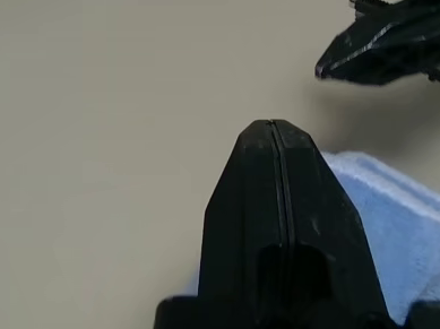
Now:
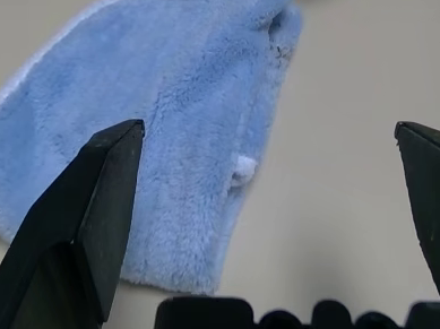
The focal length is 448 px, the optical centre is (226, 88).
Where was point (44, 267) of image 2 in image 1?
on the gripper
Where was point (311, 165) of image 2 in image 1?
out of view
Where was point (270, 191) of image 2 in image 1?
out of view
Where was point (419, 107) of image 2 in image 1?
out of view
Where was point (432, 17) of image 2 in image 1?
out of view
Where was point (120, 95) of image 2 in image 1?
out of view
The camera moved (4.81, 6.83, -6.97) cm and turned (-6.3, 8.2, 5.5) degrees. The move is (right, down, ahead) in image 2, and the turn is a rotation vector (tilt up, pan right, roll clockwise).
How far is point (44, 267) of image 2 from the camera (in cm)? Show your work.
Match in image 1: it moves with the camera, so can't triangulate
Estimated depth ≈ 7.1 cm
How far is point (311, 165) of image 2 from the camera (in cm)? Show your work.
Match in image 1: out of view, so can't triangulate
Estimated depth ≈ 22.1 cm
